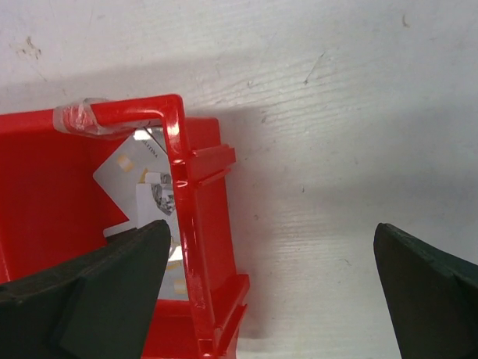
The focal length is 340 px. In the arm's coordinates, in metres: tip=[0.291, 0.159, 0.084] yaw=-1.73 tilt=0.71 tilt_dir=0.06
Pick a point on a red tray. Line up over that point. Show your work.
Red tray: at (33, 207)
Spot straight below the gripper: (295, 192)
Gap right in the image ~ -0.149 m
Gap up in the image ~ -0.003 m
Image right, in the arm's axes = (cos(yaw), sin(yaw)) = (cos(-1.73), sin(-1.73)) = (-0.159, -0.987)
Image up, in the arm's axes = (-sin(yaw), cos(yaw)) = (0.987, -0.159)
Move = gap right * image right + gap up * image up = -0.149 * (-0.159, -0.987) + (-0.003) * (0.987, -0.159) = (0.021, 0.148) m
New position = tip + move = (0.291, 0.159) + (0.021, 0.148) = (0.312, 0.307) m
Distance to move = sqrt(0.021**2 + 0.148**2) = 0.149 m
Already lined up (within 0.02 m)? 0.149 >= 0.02, so no
